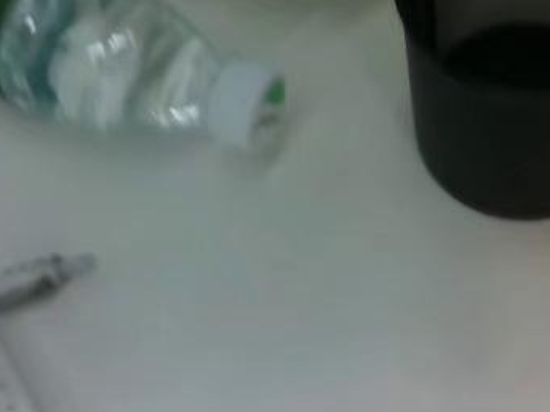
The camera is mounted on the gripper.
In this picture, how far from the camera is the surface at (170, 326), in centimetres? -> 35.5 centimetres
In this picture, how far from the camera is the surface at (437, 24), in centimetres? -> 33.5 centimetres
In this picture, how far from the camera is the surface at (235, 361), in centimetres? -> 34.6 centimetres
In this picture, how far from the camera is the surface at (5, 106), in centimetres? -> 40.4 centimetres
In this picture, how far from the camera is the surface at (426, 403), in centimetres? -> 32.9 centimetres
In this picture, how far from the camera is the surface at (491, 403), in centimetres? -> 32.6 centimetres
